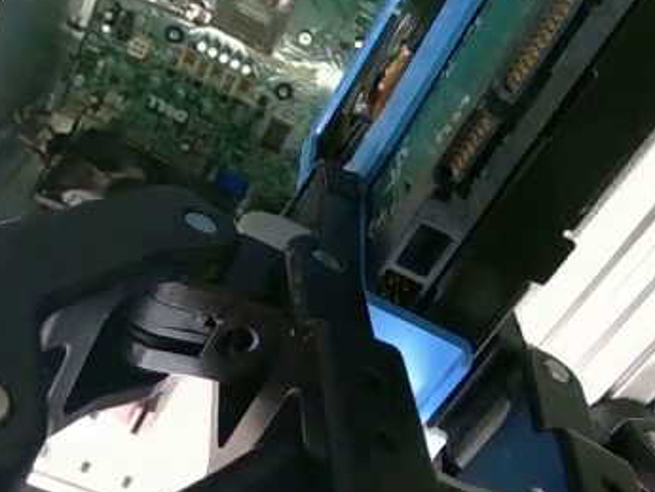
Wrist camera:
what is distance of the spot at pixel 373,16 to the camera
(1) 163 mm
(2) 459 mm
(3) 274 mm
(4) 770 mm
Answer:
2
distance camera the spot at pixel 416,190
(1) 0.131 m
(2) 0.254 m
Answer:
1
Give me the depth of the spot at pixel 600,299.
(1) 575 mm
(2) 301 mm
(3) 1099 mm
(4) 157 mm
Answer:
1
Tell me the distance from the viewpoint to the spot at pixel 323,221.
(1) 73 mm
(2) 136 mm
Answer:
2
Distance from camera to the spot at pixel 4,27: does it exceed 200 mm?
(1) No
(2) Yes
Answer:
2
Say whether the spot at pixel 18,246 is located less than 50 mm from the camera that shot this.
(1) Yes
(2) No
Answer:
2
